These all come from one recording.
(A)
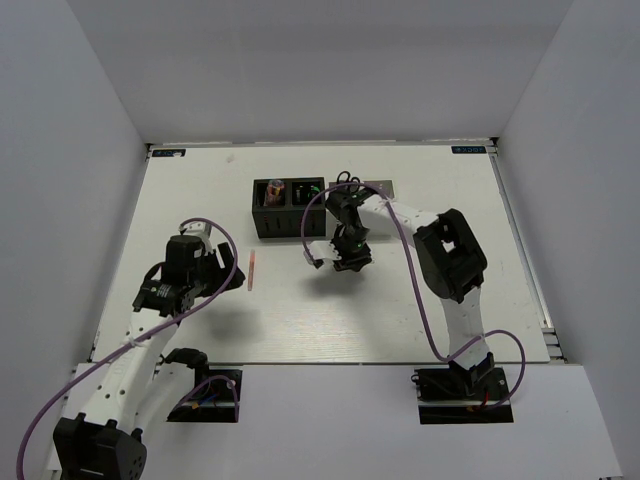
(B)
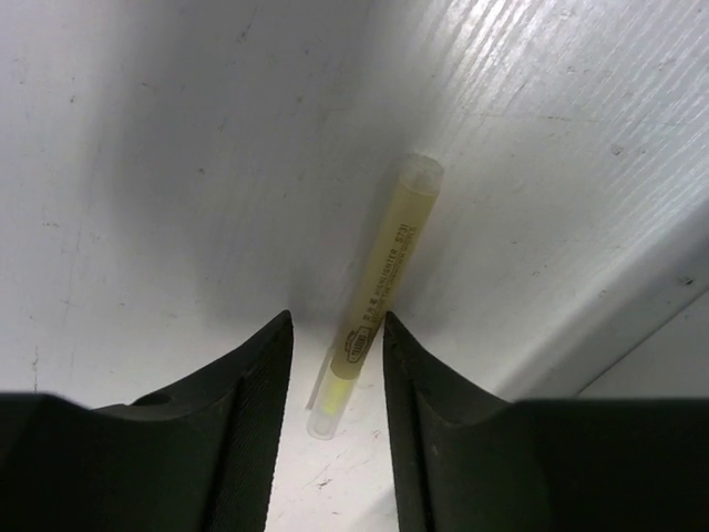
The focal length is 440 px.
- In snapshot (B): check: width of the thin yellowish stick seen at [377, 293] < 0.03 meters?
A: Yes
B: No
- A: Yes
